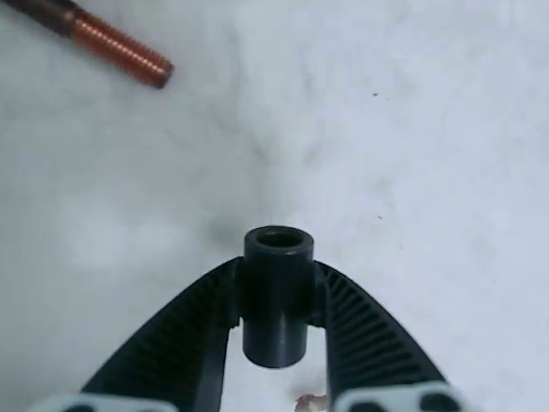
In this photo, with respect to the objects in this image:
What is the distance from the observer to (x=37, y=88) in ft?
0.443

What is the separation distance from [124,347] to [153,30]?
0.089 meters

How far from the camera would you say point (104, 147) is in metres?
0.139

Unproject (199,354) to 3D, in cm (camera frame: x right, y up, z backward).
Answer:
(-1.6, -3.1, -9.0)

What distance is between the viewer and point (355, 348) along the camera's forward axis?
0.299 ft

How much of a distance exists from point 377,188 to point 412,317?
51 mm

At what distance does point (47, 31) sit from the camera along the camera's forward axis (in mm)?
130

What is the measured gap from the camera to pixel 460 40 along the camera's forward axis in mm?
126

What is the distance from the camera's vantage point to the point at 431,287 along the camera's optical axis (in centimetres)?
15.0

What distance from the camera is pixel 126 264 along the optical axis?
15.1 centimetres

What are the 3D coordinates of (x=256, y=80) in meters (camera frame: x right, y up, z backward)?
(-0.005, 0.038, -0.131)

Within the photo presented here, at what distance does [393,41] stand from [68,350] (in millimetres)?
154

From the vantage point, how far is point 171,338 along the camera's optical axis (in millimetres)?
96

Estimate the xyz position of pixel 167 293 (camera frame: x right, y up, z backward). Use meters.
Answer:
(-0.038, -0.031, -0.154)

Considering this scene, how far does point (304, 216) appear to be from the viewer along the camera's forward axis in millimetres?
144

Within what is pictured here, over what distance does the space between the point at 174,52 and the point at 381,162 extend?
0.235ft

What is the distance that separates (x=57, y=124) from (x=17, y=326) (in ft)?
0.252
